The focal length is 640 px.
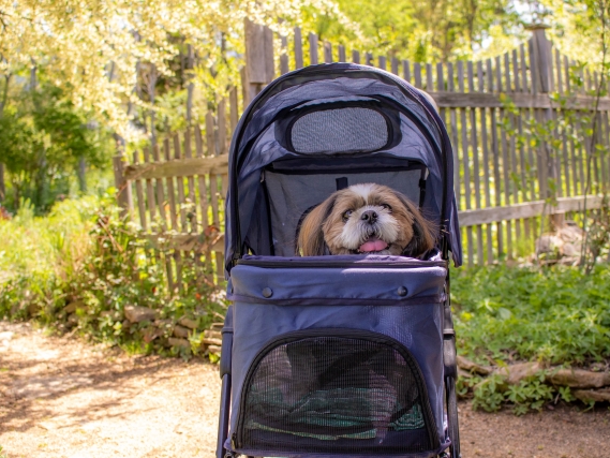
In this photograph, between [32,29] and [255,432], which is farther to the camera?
[32,29]

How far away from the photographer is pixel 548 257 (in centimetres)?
617

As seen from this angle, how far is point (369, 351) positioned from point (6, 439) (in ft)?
8.07

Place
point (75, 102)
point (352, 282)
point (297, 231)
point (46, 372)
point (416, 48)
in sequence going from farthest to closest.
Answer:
point (416, 48), point (75, 102), point (46, 372), point (297, 231), point (352, 282)

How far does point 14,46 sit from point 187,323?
120 inches

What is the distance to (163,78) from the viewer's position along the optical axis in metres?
24.3

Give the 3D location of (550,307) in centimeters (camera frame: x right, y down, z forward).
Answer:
(169, 54, 439)

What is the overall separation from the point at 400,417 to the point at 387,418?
4 centimetres

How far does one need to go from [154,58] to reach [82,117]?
10144 millimetres

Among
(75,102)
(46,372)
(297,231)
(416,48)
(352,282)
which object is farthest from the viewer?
(416,48)

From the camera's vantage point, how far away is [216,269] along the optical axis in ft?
18.4

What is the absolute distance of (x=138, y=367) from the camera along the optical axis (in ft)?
16.5

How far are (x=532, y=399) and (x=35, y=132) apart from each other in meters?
15.1

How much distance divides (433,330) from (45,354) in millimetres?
4396

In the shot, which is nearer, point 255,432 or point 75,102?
point 255,432

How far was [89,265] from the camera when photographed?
5.99 metres

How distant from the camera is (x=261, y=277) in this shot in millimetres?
2048

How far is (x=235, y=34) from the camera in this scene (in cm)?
729

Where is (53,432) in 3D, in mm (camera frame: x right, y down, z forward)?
(-1437, 1162, 3610)

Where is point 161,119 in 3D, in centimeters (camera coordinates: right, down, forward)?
(-480, -365, 2117)

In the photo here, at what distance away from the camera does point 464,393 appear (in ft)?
12.4

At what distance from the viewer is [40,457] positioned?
3.22 metres

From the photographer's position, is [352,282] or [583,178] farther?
[583,178]
